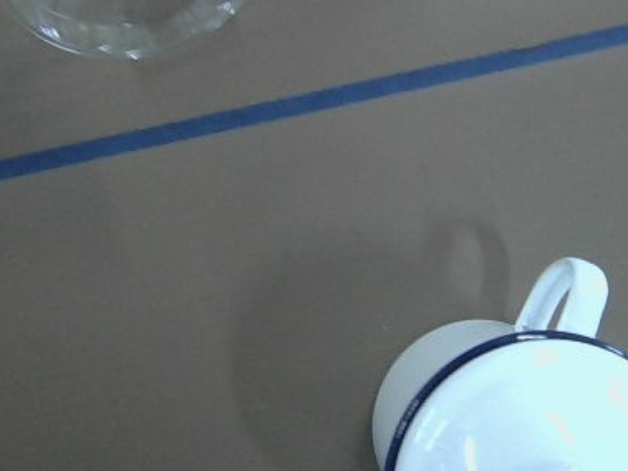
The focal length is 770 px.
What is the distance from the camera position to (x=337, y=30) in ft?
1.209

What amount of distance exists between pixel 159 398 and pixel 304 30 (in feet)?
0.617

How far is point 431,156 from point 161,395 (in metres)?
0.171

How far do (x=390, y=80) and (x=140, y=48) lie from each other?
0.398 ft

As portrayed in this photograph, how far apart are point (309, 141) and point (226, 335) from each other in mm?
100

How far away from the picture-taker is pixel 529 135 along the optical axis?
14.61 inches

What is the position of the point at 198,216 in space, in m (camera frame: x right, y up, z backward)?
(-0.055, 0.009, -0.367)

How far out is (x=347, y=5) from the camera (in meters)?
0.369

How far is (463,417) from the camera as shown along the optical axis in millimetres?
261

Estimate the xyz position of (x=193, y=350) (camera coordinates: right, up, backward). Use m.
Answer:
(-0.057, -0.054, -0.368)

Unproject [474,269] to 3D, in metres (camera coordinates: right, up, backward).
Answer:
(0.077, -0.016, -0.371)

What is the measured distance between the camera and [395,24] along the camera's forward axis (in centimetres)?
36.9

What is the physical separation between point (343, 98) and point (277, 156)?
43mm

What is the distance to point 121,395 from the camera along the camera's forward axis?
36.7cm

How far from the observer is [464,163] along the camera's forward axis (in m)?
0.370

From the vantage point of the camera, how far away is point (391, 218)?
14.55 inches

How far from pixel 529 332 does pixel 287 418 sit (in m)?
0.141

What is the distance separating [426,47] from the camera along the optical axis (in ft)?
1.212
